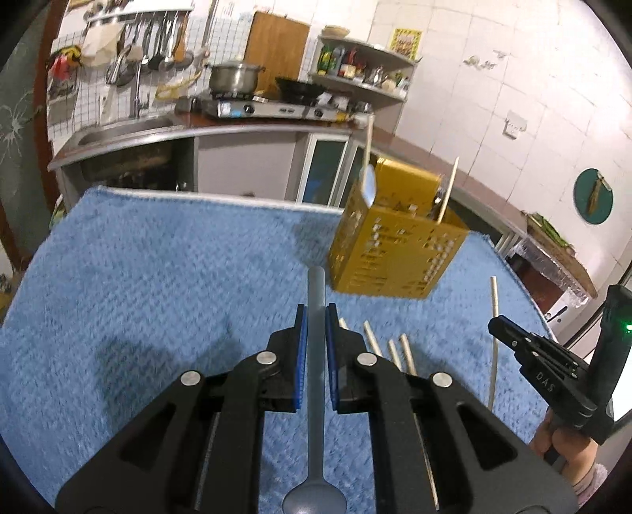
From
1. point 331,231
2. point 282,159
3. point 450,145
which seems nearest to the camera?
point 331,231

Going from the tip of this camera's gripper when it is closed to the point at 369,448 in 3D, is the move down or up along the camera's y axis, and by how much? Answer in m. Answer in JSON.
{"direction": "down", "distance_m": 0.149}

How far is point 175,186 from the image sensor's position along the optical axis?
3.737 ft

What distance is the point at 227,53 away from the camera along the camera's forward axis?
101.3 cm

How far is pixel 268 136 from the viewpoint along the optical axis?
3.492 ft

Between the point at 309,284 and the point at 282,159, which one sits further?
the point at 282,159

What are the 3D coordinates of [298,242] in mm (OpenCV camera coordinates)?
(-26, -16, 380)

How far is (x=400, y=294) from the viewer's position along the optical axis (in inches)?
13.17

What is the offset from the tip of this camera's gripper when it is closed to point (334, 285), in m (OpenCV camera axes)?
(0.025, 0.009, 0.189)

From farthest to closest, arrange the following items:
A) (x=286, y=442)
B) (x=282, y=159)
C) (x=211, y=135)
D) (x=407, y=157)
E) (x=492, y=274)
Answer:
(x=282, y=159), (x=407, y=157), (x=211, y=135), (x=492, y=274), (x=286, y=442)

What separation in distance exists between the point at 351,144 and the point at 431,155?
1.822 ft

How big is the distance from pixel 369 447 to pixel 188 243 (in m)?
0.34

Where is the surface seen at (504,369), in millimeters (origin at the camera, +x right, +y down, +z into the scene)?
(295, 183, 263)

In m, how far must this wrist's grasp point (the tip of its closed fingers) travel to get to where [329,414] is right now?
0.13

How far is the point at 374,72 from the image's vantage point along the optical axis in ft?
4.39

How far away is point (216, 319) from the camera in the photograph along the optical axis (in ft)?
0.80

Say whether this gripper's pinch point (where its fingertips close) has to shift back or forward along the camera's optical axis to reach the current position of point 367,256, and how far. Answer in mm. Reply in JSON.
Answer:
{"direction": "forward", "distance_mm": 152}

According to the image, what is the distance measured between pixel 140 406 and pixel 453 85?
6.591 ft

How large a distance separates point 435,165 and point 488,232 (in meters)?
0.47

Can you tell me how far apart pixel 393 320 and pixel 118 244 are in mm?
406

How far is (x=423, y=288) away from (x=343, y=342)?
0.29 m

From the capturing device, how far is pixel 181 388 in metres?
0.06

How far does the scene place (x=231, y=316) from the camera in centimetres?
25.1

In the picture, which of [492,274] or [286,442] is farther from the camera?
[492,274]

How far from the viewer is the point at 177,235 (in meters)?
0.32

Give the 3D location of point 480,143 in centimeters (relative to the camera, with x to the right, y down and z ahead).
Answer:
(109.5, -72.2, 123.1)
